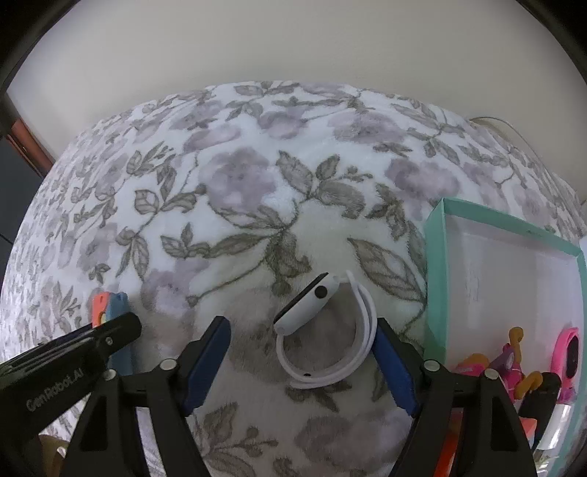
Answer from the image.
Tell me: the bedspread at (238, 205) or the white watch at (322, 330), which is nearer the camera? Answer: white watch
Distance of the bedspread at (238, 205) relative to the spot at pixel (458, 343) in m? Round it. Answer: 0.18
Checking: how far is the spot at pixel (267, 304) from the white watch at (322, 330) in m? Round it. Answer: 0.04
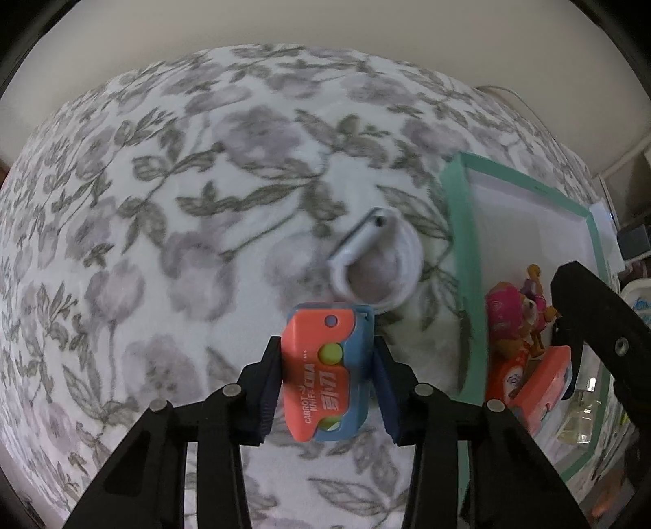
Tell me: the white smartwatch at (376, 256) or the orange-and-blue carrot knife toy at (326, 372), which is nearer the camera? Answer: orange-and-blue carrot knife toy
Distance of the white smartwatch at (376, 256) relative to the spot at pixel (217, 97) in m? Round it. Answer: 0.21
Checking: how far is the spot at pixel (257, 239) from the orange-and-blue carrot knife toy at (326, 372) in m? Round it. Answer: 0.09
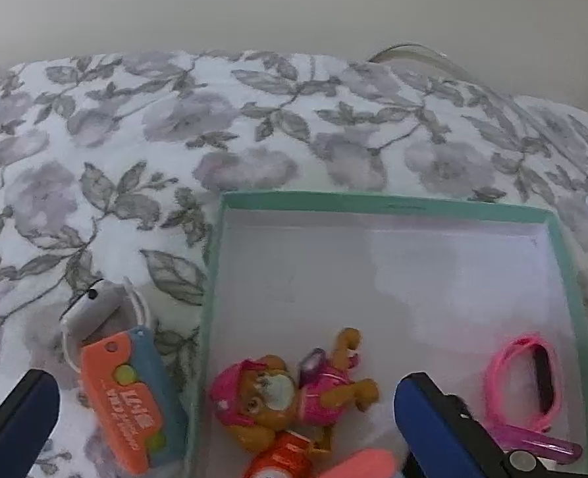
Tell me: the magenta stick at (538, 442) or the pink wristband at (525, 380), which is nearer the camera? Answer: magenta stick
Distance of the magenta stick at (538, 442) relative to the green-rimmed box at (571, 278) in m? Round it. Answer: 0.11
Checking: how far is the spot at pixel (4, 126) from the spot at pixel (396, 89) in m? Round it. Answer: 0.38
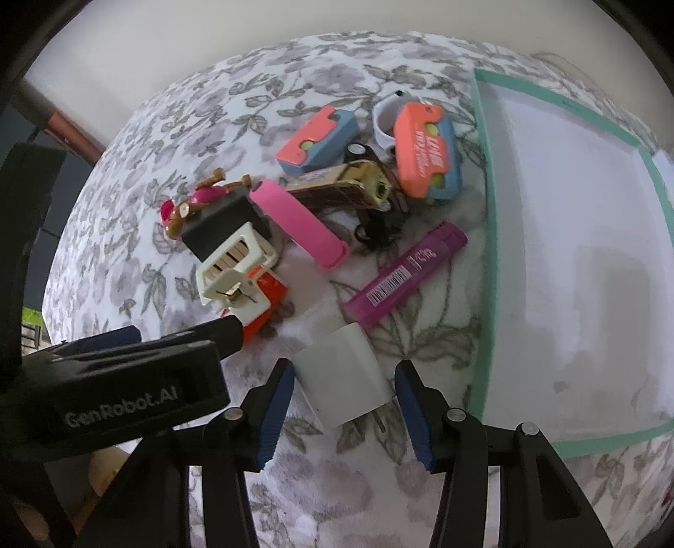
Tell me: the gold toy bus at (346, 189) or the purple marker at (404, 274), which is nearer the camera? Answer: gold toy bus
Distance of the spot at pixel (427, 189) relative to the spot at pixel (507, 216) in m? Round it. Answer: 0.06
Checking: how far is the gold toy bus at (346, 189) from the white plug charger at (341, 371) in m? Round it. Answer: 0.09
